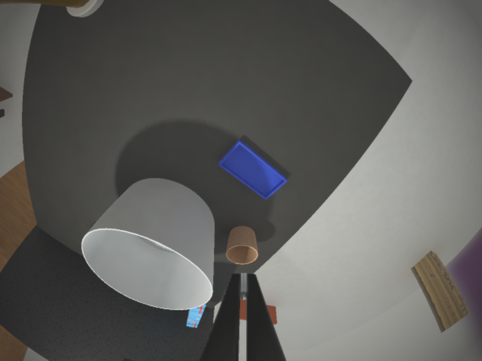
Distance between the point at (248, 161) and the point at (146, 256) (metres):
0.34
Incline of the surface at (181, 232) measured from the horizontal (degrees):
86
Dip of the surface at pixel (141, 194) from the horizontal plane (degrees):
85
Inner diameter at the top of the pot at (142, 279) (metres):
0.24
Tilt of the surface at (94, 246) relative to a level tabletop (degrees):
86
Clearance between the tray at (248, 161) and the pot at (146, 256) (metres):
0.08
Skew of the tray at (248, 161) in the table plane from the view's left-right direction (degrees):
41
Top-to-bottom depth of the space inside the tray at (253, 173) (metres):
0.01
